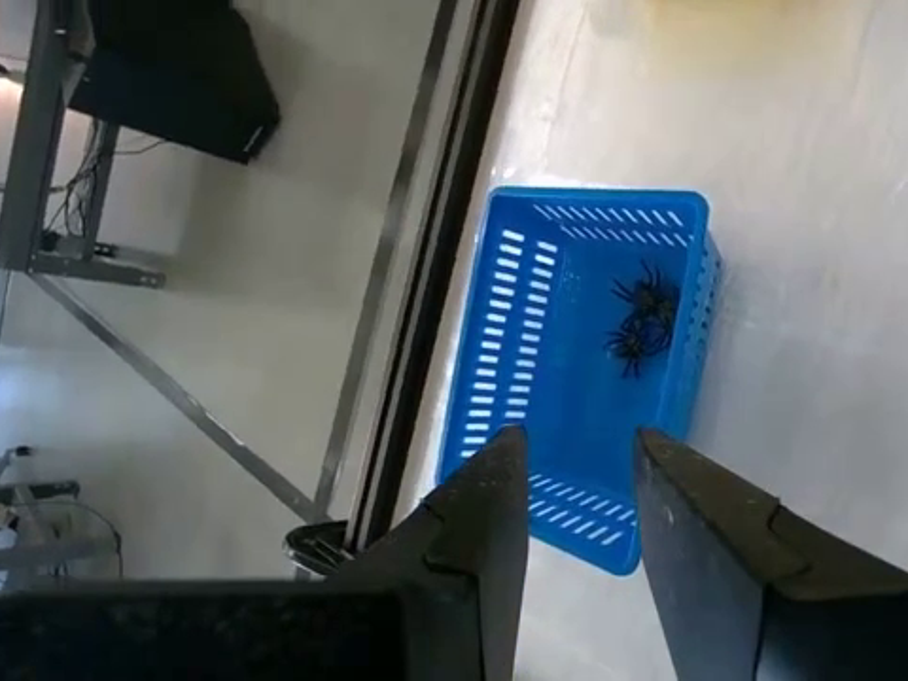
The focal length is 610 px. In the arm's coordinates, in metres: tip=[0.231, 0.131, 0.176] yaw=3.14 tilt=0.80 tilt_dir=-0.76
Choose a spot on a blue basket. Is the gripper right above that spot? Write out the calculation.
Blue basket: at (540, 379)
Spot straight below the gripper: (818, 450)
Offset right in the picture ≈ -0.135 m
Offset up in the picture ≈ 0.039 m
Picture right, in the arm's axes = (cos(yaw), sin(yaw)) = (cos(3.14), sin(3.14)) = (-1.000, 0.002)
Picture up, in the arm's axes = (-sin(yaw), cos(yaw)) = (-0.002, -1.000)
Move = offset right * picture right + offset up * picture up = -0.135 * (-1.000, 0.002) + 0.039 * (-0.002, -1.000) = (0.135, -0.039) m
Target = tip + move = (0.231, 0.131) + (0.135, -0.039) = (0.366, 0.092) m
Distance to move = sqrt(0.135^2 + (-0.039)^2) = 0.141 m
Lined up (within 0.02 m)? 0.141 >= 0.02, so no
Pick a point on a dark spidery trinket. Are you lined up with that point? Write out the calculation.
Dark spidery trinket: at (640, 318)
Spot straight below the gripper: (818, 450)
Offset right in the picture ≈ -0.074 m
Offset up in the picture ≈ 0.064 m
Picture right, in the arm's axes = (cos(yaw), sin(yaw)) = (cos(3.14), sin(3.14)) = (-1.000, 0.002)
Picture up, in the arm's axes = (-sin(yaw), cos(yaw)) = (-0.002, -1.000)
Move = offset right * picture right + offset up * picture up = -0.074 * (-1.000, 0.002) + 0.064 * (-0.002, -1.000) = (0.074, -0.064) m
Target = tip + move = (0.231, 0.131) + (0.074, -0.064) = (0.305, 0.067) m
Distance to move = sqrt(0.074^2 + (-0.064)^2) = 0.098 m
Lined up (within 0.02 m)? 0.098 >= 0.02, so no
